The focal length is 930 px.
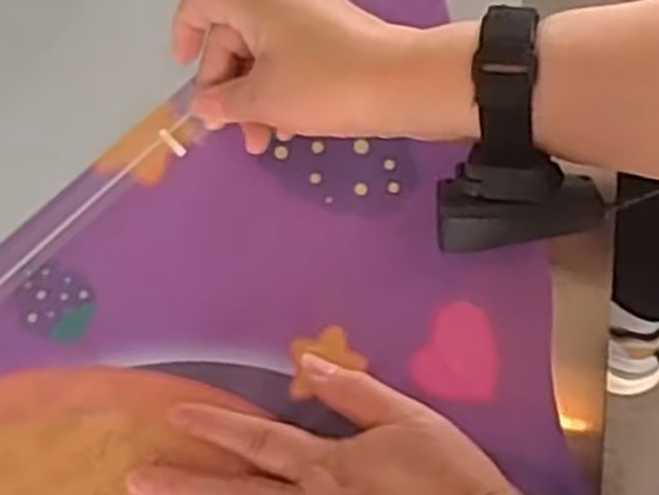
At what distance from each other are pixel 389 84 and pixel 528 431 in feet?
0.586

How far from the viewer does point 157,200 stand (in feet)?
1.553

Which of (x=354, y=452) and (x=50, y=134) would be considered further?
(x=50, y=134)

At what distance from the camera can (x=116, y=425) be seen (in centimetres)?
45.3

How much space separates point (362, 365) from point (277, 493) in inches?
2.79

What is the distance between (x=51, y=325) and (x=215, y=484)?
0.111 m

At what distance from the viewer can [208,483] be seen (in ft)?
1.424

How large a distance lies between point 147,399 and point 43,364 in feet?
0.173

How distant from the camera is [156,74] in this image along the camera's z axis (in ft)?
1.645

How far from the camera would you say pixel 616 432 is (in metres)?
0.904

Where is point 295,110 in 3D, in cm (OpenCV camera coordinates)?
(-1.5, -6.1, 40.9)

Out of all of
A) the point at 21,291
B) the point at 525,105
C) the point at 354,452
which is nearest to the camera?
the point at 525,105

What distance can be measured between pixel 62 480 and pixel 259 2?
0.237 meters

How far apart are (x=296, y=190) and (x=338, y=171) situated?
0.95 inches

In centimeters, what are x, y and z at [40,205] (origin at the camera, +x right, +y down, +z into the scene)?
(-14.9, -2.2, 48.2)

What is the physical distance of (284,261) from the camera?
1.537ft

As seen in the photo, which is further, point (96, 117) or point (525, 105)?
point (96, 117)

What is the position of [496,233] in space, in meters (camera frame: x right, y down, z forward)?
(0.072, -0.006, 0.403)

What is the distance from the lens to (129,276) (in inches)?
18.33

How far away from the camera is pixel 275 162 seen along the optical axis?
47.6cm

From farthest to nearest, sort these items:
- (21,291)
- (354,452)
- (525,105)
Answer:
(21,291), (354,452), (525,105)

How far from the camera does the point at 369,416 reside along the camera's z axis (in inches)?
17.22
